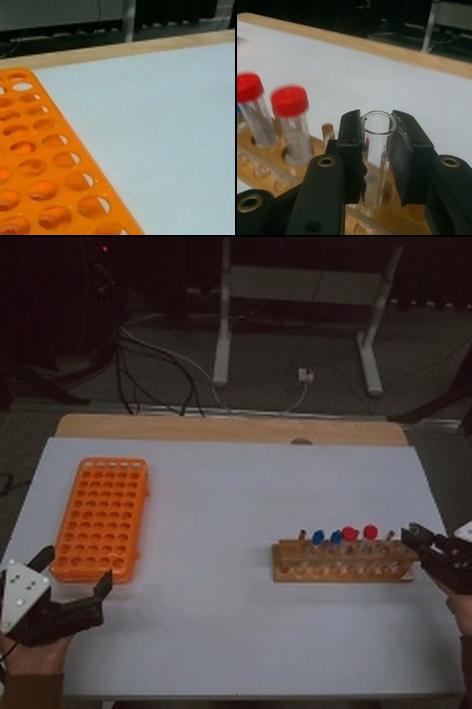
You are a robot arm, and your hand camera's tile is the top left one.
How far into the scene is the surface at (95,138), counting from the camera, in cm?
Approximately 34.1 cm.

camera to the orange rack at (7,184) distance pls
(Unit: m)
Approximately 0.210 m.

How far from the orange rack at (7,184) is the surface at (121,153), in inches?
Approximately 5.3 in.

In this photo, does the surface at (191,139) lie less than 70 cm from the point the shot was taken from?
Yes.

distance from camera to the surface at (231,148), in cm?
Approximately 34.4 cm.

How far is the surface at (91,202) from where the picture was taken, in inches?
Approximately 8.0 in.

